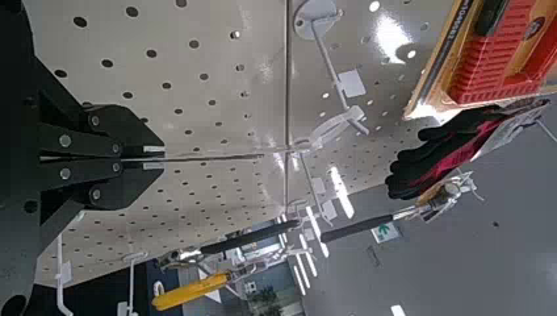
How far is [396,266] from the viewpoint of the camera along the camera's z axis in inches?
97.63

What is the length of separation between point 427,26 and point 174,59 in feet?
0.716

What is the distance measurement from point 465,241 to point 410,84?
187.3cm

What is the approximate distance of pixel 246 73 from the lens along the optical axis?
0.759 ft

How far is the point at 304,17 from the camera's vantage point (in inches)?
8.07

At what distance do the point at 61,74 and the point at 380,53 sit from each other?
250 millimetres

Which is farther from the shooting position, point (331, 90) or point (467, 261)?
point (467, 261)

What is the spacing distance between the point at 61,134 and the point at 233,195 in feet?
1.049

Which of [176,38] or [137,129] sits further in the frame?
[176,38]

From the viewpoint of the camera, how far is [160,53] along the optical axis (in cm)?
19.3

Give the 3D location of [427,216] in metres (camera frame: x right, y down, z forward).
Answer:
(0.279, 0.105, 0.538)

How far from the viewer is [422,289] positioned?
7.161 feet

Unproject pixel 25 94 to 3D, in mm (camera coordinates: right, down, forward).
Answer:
(-61, -16, 68)

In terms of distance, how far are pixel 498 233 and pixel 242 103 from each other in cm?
185.5

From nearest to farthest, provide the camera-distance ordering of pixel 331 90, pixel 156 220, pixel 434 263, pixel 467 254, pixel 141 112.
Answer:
pixel 141 112 < pixel 331 90 < pixel 156 220 < pixel 467 254 < pixel 434 263

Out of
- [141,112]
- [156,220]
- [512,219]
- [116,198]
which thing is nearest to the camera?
[116,198]

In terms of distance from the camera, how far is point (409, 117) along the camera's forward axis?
203 millimetres

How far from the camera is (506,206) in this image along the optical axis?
150.7 cm

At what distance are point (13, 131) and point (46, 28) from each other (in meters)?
0.136

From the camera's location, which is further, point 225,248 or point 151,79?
point 225,248

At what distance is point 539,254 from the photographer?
138.5cm

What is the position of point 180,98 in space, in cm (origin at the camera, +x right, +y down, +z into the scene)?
(-8.1, -5.1, 23.0)

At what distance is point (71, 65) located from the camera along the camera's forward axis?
180 millimetres
